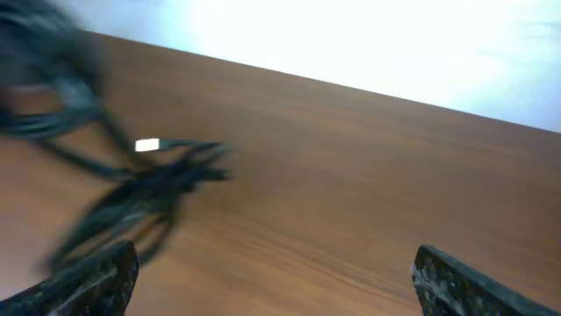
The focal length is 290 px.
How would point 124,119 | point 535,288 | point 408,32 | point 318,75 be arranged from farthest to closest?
point 318,75, point 124,119, point 408,32, point 535,288

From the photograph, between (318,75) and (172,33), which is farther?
(172,33)

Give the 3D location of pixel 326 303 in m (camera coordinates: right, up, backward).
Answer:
(0.063, -0.191, -0.369)

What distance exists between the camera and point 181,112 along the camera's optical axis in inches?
23.96

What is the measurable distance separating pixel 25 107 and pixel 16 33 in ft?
2.209

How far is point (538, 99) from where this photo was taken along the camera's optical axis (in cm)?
51.8

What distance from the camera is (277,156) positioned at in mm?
526

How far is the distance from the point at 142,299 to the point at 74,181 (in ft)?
0.864

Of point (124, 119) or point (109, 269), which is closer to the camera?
point (109, 269)

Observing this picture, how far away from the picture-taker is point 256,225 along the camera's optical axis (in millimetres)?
441

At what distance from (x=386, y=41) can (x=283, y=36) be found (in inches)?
8.41

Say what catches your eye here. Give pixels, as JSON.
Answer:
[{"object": "white plug", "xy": [147, 144]}, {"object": "blurred cables", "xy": [131, 193]}]

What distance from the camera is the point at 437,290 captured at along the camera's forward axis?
0.272ft

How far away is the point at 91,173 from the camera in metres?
0.511

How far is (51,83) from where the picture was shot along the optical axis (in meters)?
0.137

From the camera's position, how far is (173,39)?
2.447 ft

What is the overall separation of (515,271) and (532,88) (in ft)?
1.093

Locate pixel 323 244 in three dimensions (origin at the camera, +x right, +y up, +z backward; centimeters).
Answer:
(6.6, -12.9, -41.9)
